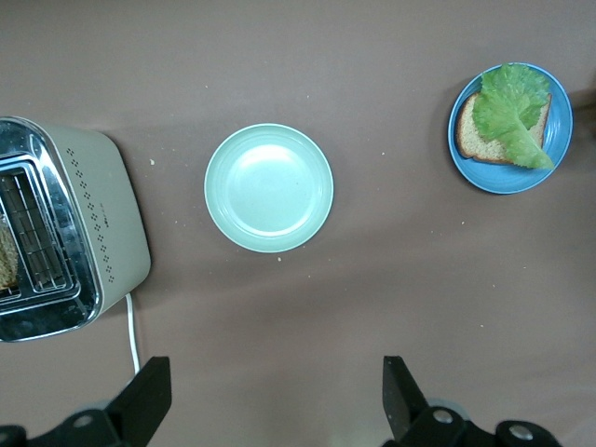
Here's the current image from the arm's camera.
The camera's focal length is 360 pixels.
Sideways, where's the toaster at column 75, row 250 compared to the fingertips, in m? left by 0.243
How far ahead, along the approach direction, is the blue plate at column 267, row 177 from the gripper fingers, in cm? 41.7
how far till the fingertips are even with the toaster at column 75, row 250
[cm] 23.9
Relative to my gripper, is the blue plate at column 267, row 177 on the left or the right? left
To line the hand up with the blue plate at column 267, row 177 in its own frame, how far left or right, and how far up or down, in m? left by 0.044 / up by 0.105
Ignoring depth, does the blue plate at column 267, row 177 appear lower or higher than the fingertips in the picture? higher
